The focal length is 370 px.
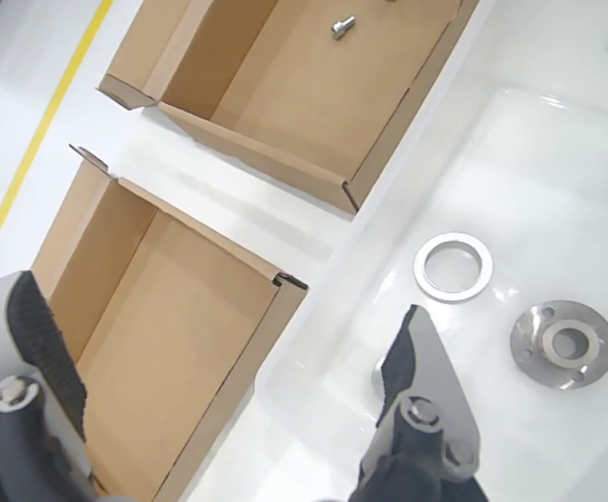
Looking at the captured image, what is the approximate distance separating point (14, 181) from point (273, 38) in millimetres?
1947

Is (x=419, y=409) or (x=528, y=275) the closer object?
(x=419, y=409)

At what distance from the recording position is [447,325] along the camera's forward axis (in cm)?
29.0

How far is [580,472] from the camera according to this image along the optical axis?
244mm

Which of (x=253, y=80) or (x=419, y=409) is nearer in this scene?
(x=419, y=409)

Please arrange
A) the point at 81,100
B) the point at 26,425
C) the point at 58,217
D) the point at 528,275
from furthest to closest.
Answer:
the point at 81,100 > the point at 58,217 > the point at 528,275 > the point at 26,425

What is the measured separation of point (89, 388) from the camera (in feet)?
1.222

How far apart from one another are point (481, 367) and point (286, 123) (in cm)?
26.6

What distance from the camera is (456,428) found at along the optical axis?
89 millimetres

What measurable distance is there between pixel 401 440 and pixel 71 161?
6.219ft

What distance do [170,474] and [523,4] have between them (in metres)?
0.396

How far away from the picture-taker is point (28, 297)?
8.3 cm

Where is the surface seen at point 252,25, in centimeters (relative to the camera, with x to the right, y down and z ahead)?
(-5.4, -23.6, 40.1)

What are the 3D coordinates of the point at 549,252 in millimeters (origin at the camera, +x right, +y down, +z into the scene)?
(165, 2, 284)

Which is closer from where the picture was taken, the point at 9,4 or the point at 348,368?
the point at 348,368

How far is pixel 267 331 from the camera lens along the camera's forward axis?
27.5 cm

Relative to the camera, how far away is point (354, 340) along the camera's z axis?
0.306 meters

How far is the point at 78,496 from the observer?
0.055 meters

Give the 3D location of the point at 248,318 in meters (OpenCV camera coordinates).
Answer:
(-0.049, 0.061, 0.329)

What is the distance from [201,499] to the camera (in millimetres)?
304

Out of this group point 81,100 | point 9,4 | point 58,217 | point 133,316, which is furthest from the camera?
point 9,4

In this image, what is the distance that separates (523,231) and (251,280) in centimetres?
20.8

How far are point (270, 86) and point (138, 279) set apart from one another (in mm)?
246
